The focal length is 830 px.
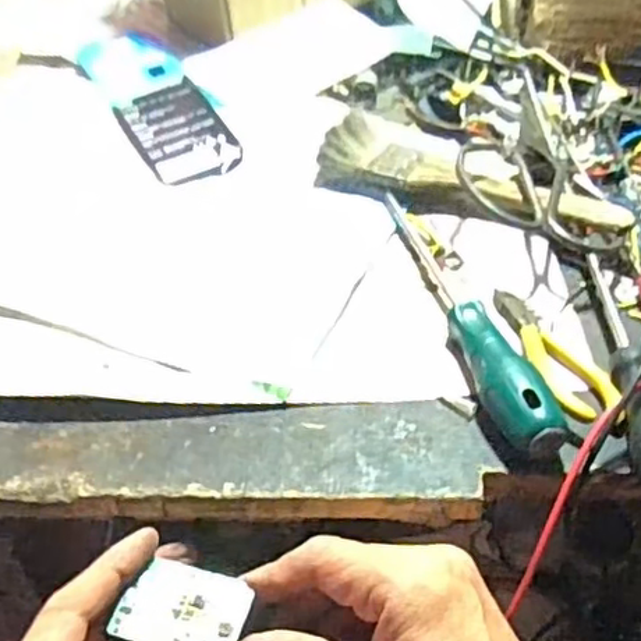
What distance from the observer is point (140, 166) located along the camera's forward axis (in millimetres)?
532

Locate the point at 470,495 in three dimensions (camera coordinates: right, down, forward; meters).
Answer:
(0.066, 0.076, 0.350)

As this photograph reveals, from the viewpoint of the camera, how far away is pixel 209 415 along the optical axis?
38.7 cm

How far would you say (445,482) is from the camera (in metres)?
0.354

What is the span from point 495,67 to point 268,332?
12.79 inches

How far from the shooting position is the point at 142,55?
24.09 inches

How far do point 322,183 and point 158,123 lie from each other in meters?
0.118

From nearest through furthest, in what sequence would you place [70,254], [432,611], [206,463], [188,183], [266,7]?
[432,611]
[206,463]
[70,254]
[188,183]
[266,7]

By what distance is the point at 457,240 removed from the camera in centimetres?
48.5

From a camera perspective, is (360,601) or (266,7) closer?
(360,601)

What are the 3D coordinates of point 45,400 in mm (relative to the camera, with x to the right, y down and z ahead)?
(-126, 39, 399)

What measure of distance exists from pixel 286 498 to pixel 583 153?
317 mm

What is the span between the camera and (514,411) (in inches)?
14.01

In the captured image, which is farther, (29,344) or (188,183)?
(188,183)

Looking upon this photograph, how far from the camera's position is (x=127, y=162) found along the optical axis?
0.534 metres

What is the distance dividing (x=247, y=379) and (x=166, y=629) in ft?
0.399

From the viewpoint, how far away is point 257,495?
0.354 meters

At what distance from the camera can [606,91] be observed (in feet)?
1.853

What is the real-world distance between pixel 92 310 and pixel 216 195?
118 mm

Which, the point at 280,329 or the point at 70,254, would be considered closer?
the point at 280,329

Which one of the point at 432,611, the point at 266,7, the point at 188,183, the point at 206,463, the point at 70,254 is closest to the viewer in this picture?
the point at 432,611

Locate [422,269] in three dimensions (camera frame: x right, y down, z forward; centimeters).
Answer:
(5.8, -2.8, 46.0)

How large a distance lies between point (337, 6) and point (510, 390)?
1.295 feet
